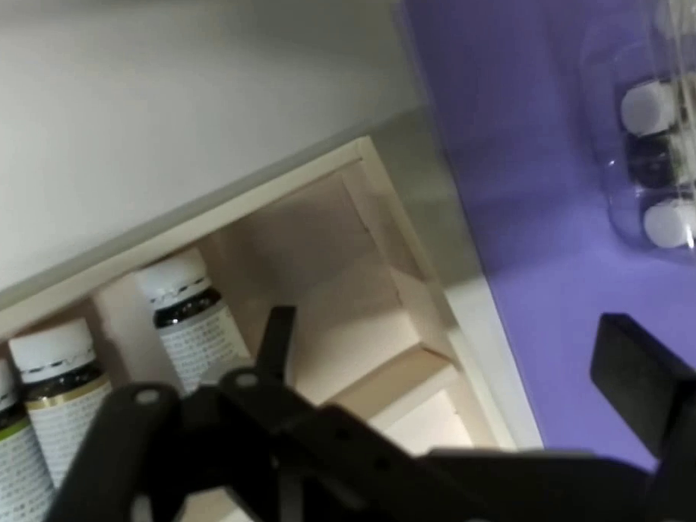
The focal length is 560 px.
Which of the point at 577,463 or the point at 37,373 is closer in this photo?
the point at 577,463

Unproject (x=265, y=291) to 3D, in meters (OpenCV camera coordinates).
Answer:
(-0.031, 0.011, 0.209)

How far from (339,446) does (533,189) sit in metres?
0.192

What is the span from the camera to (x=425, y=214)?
23.1 centimetres

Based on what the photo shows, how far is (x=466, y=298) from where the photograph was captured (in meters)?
0.240

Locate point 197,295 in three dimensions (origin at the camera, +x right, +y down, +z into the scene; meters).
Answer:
(-0.050, 0.012, 0.183)

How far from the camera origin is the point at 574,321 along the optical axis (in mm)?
260

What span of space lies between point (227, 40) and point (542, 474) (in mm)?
176

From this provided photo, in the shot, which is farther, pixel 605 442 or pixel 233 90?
pixel 605 442

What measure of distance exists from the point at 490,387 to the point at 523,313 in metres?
0.037

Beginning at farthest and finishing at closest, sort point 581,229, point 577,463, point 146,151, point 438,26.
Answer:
point 581,229, point 438,26, point 146,151, point 577,463

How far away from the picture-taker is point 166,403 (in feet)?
0.346

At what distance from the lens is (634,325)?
5.74 inches

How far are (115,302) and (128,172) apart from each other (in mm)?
45

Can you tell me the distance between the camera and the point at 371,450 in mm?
88

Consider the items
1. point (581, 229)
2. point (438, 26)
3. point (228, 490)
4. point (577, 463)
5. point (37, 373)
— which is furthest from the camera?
point (581, 229)

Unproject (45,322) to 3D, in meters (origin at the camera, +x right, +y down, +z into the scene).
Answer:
(-0.098, 0.020, 0.180)

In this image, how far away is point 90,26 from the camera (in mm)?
186

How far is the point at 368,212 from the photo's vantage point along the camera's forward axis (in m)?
0.218

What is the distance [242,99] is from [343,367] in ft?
0.359

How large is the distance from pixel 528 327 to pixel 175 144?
0.168 m

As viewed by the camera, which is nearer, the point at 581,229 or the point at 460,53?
the point at 460,53

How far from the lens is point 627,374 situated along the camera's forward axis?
14.2 centimetres
